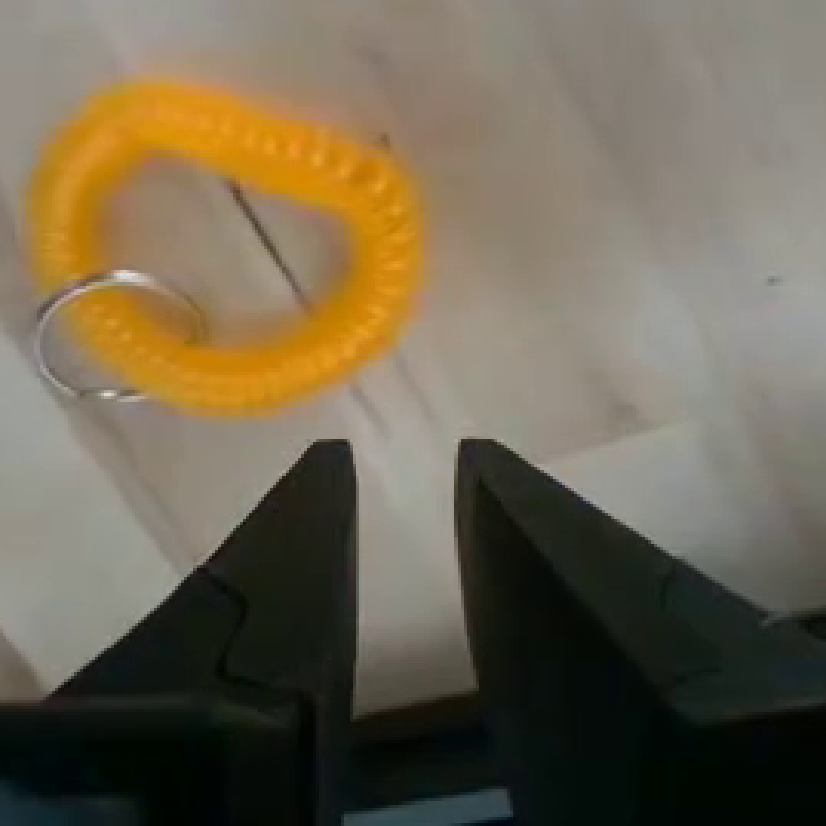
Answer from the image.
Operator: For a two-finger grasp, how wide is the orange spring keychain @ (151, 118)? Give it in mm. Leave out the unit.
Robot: 59
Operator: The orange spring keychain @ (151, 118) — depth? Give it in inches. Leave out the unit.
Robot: 5.4
